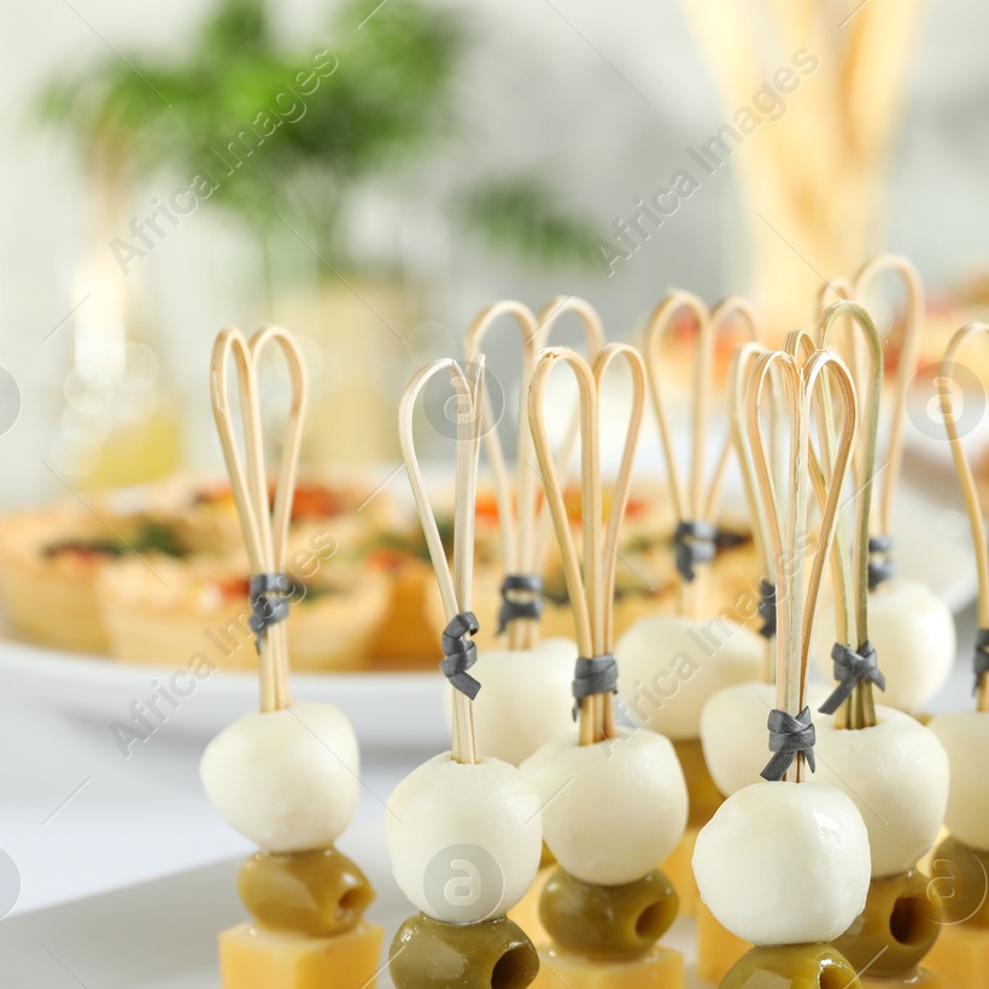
Query: Report the depth value at the white serving platter @ (228, 695). Roughly is fine.
Result: Its depth is about 63 cm.
